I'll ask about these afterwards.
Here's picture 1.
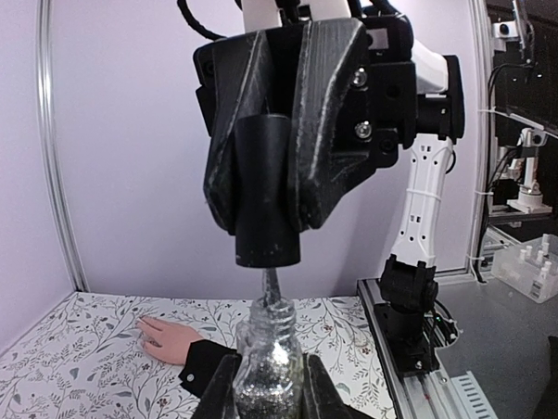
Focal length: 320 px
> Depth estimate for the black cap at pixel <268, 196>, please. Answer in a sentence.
The distance between the lens and the black cap at pixel <268, 196> is 7.0cm.
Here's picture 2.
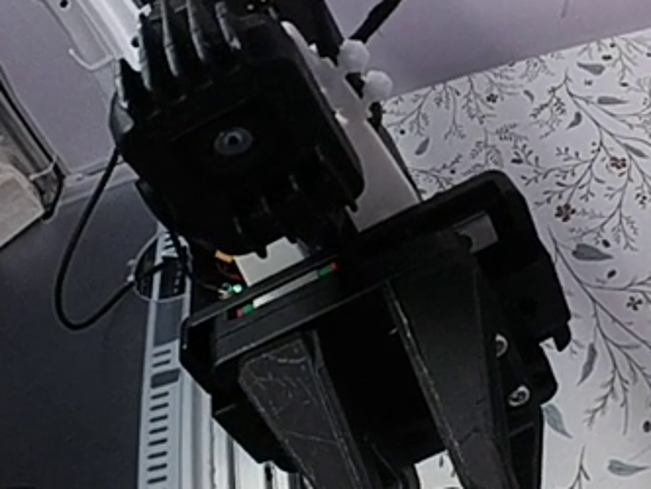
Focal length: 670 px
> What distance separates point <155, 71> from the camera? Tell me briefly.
The distance from the camera to point <155, 71> is 10.6cm.
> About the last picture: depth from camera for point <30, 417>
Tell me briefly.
The camera is separated from point <30, 417> by 57.6cm.
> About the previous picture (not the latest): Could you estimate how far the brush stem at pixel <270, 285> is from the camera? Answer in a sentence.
The z-distance from the camera to the brush stem at pixel <270, 285> is 7.9cm.
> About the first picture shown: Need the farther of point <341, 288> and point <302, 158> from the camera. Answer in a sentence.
Of point <341, 288> and point <302, 158>, the more remote from the camera is point <341, 288>.
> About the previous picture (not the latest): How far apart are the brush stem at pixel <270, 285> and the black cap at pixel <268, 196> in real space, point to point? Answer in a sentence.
From the brush stem at pixel <270, 285> to the black cap at pixel <268, 196> it is 2.4cm.
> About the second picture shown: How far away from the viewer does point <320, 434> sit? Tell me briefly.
The z-distance from the camera to point <320, 434> is 14.0cm.
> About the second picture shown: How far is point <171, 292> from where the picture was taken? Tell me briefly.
The z-distance from the camera to point <171, 292> is 62.3cm.
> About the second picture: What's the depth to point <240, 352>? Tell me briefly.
The estimated depth of point <240, 352> from the camera is 16.0cm.
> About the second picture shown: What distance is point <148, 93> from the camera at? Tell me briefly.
The scene depth at point <148, 93> is 10.8cm.
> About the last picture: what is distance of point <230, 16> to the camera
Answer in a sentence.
Seen from the camera, point <230, 16> lies at a depth of 10.8cm.
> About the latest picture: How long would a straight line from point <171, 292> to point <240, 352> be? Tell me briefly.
The straight-line distance between point <171, 292> and point <240, 352> is 48.1cm.
